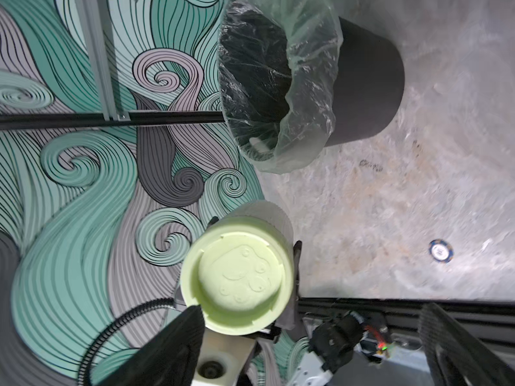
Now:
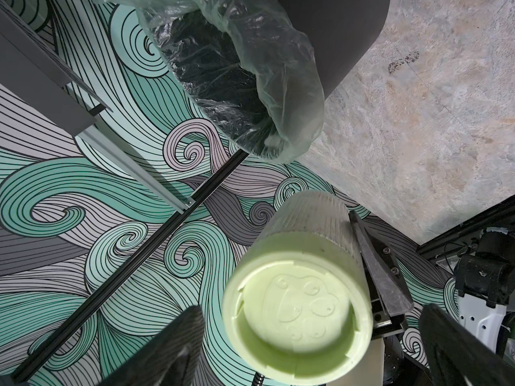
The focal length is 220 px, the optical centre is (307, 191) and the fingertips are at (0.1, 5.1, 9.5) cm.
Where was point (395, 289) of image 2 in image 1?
[291, 308]
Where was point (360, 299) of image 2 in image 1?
[287, 293]
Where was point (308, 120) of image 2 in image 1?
[299, 159]
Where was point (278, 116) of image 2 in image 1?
[283, 143]
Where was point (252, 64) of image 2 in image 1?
[293, 103]
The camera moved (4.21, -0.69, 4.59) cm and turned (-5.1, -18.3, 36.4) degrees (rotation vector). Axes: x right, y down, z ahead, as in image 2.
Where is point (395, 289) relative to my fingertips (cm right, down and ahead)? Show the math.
Same point in image 1: (291, 308)
Lens distortion: small, but non-square pixels can throw off triangulation
Depth by eye ≈ 16.9 cm
Right of the camera ≈ 6.8 cm
Down from the camera ≈ 7.0 cm
From the fingertips = (right, down, depth) - fingertips = (6.8, 7.0, 16.9) - (0.1, 5.1, 9.5) = (6.7, 1.9, 7.4) cm
Would the fingertips close on that exact spot? no
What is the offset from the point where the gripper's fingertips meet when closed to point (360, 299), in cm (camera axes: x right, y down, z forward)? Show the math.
Same point in image 1: (287, 293)
Lens distortion: small, but non-square pixels can throw off triangulation
Depth by eye ≈ 10.6 cm
Right of the camera ≈ 2.6 cm
Down from the camera ≈ 4.8 cm
From the fingertips = (right, down, depth) - fingertips = (2.6, 4.8, 10.6) - (0.1, 5.1, 9.5) = (2.5, -0.3, 1.1) cm
Would the fingertips close on that exact spot? maybe
